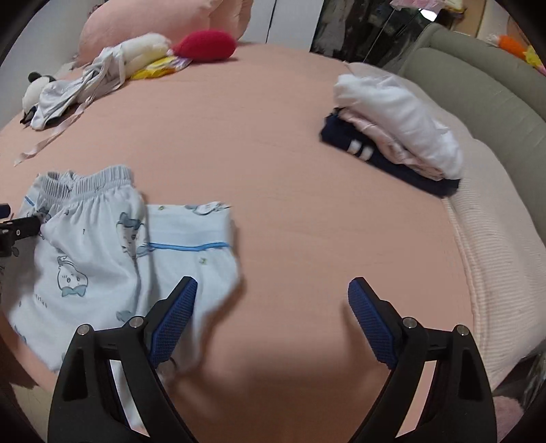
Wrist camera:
The salmon-pink sheet located at (307, 190) appears at a camera distance of 20.8 cm.
Of pixel (412, 295) and pixel (110, 110), the more distant from the viewpoint is pixel (110, 110).
Relative to the camera, pixel (188, 134) sits at a depth of 23.3 cm.
Pixel (164, 146) has a depth from the camera of 21.3 cm.
